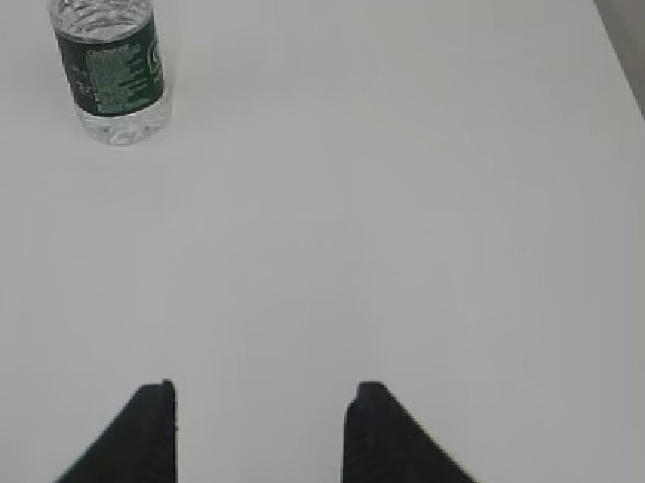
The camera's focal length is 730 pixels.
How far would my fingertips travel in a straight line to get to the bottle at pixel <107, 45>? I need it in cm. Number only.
33.7

